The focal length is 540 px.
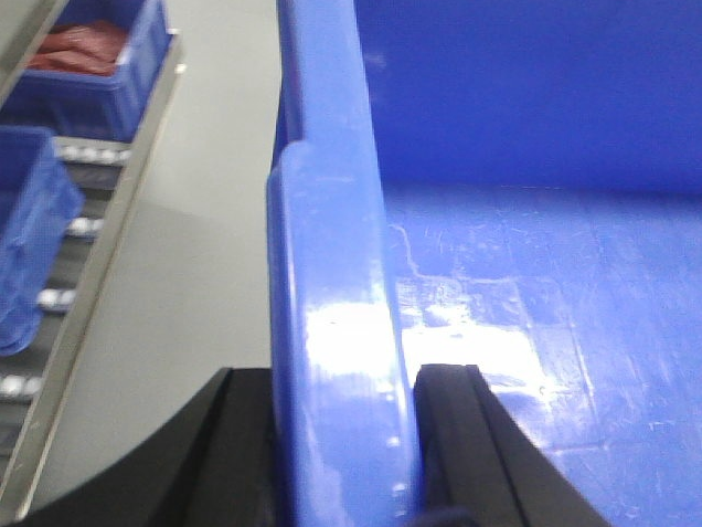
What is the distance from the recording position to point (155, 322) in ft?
4.412

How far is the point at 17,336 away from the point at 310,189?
0.852m

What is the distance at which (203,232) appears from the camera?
147.4cm

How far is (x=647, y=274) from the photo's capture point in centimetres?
33.7

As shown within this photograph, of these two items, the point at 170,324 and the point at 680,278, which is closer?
the point at 680,278

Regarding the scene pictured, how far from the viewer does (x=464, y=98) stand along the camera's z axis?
0.876ft

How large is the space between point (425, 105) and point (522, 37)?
2.19 inches

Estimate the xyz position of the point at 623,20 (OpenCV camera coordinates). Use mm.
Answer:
(113, -101, 229)

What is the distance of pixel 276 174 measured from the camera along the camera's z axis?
0.113 meters

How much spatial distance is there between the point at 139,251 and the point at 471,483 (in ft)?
4.805

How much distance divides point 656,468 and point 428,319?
136 millimetres

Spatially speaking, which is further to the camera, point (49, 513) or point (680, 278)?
point (680, 278)

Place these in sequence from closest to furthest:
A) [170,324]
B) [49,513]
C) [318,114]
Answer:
[49,513] → [318,114] → [170,324]

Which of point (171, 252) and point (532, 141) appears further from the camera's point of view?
point (171, 252)

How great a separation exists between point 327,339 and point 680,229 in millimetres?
341

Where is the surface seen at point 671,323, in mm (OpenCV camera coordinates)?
(186, 34, 328)

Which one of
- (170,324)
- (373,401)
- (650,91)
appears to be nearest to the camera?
(373,401)

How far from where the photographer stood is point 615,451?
0.955 feet

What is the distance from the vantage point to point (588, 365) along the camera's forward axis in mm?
307

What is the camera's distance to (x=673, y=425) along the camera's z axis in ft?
0.994

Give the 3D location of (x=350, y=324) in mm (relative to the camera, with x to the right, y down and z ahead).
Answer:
(0, 11, 97)

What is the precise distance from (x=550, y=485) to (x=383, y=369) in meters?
0.030

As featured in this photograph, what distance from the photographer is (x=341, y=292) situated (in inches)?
3.96
